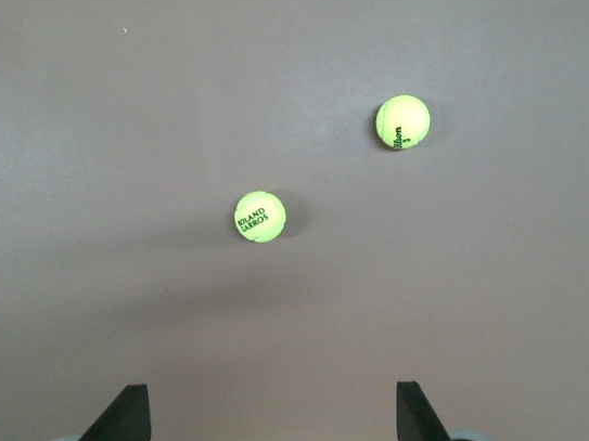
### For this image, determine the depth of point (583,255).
23.9 inches

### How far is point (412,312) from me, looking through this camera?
24.6 inches

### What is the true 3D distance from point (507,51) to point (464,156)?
5.8 inches

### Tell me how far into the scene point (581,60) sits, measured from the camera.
22.2 inches

